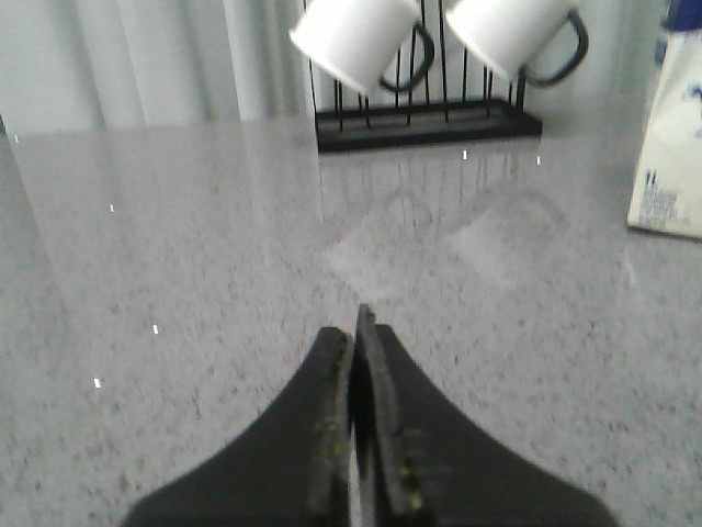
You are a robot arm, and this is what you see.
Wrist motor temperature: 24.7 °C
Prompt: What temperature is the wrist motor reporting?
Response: The wrist motor is reporting 24.7 °C.

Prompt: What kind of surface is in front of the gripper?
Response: It is a shiny, speckled grey countertop.

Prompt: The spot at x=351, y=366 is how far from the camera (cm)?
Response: 9.6 cm

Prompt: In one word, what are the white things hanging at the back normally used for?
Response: Drinking

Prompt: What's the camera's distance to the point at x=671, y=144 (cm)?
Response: 31.6 cm

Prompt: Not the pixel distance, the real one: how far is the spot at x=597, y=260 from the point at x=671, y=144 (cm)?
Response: 7.9 cm

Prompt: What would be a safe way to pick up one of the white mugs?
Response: Grip it by the handle.

